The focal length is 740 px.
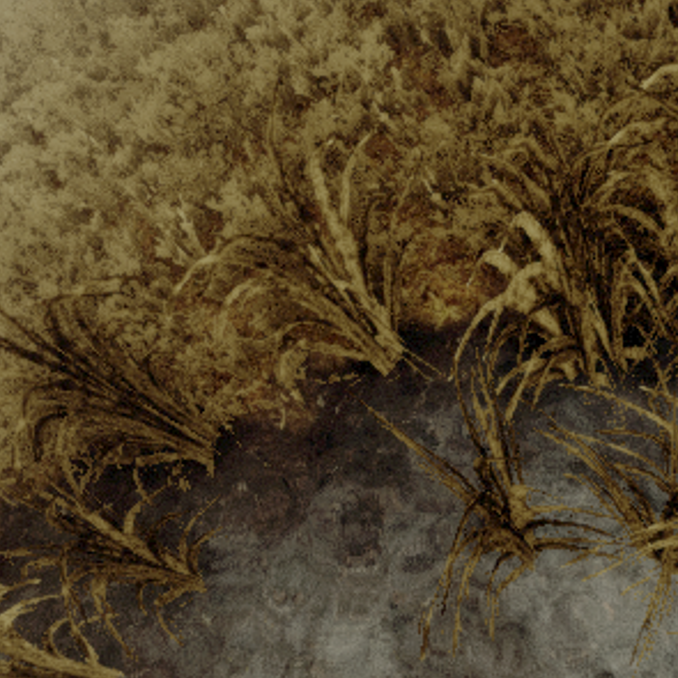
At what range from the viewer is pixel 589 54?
415 centimetres

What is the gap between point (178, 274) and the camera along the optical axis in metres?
5.17

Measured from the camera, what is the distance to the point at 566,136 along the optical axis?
4.32 m

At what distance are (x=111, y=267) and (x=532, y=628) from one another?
3.30 metres

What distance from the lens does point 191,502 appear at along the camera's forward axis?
442 centimetres

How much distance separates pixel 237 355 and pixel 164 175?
1.67 meters

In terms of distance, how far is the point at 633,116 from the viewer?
4.26 metres

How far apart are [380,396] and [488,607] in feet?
3.67

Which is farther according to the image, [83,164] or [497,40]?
[83,164]

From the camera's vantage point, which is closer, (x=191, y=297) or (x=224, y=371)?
(x=224, y=371)

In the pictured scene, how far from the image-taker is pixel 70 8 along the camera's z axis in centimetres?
662

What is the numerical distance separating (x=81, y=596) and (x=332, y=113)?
325cm

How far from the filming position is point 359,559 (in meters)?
4.01

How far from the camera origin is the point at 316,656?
392cm

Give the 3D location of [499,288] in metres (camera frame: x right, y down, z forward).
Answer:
(0.88, -0.32, 4.29)

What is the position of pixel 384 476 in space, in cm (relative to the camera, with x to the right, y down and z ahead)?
(21, 67, 411)

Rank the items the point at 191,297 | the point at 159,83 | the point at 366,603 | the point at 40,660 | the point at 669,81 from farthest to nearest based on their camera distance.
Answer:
the point at 159,83 > the point at 191,297 > the point at 669,81 > the point at 366,603 > the point at 40,660

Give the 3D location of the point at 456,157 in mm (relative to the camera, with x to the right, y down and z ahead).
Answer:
(690, -1101, 4383)

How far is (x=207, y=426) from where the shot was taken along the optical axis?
4.36 meters

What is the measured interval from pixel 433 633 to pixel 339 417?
1.12m

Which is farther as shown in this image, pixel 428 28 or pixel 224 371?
pixel 428 28

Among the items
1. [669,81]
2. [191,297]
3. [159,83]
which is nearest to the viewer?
[669,81]

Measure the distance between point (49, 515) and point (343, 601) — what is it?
1.62 m
